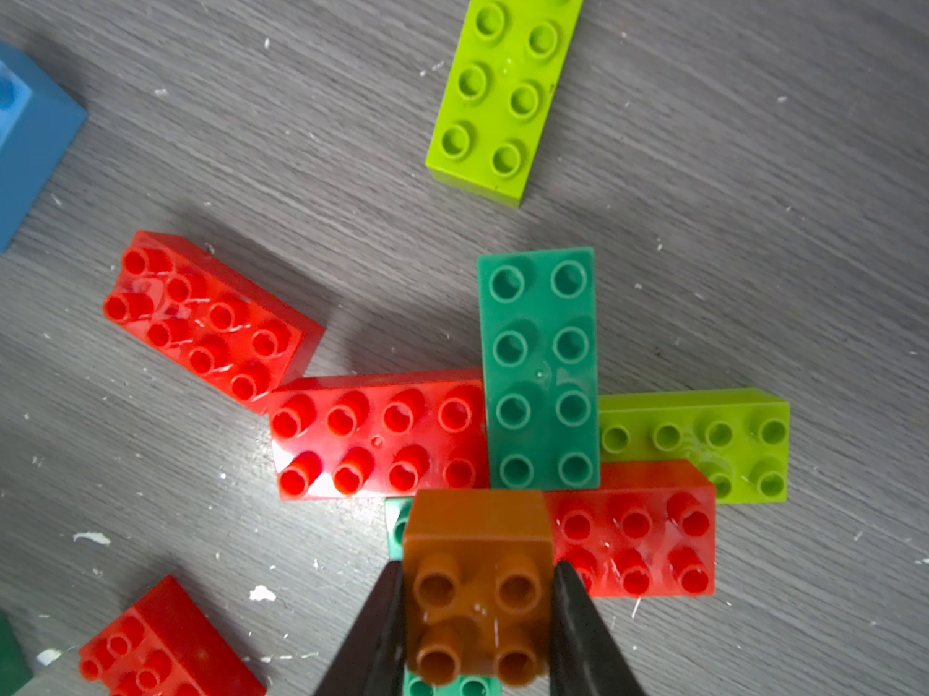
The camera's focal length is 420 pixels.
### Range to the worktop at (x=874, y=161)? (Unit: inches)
5 in.

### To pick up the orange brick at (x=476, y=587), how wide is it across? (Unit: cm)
3 cm.

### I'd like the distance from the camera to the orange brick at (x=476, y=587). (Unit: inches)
3 in.

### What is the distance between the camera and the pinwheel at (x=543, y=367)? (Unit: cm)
12 cm.

